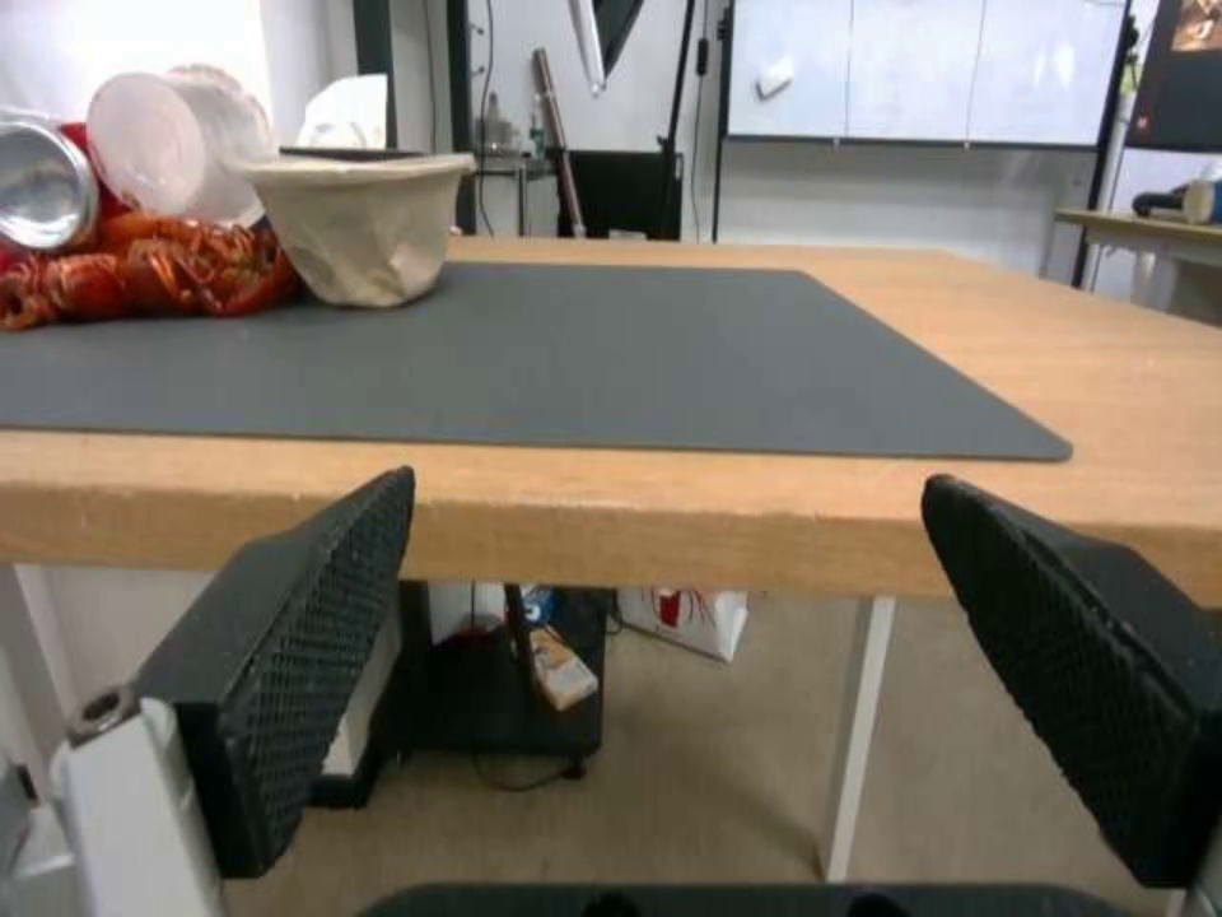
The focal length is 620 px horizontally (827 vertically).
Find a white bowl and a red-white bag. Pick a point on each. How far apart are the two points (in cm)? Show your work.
White bowl: pixel (363, 227), depth ≈ 36.4 cm
Red-white bag: pixel (698, 619), depth ≈ 144.5 cm
Gap across the image ≈ 50.7 cm
Depth gap = 144.5 − 36.4 = 108.1 cm
Straight-line distance = √(gap across the image² + depth gap²) = √(50.7² + 108.1²) = 119.4 cm
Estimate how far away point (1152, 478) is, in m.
0.215
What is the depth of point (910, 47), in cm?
233.0
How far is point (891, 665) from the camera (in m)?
1.443
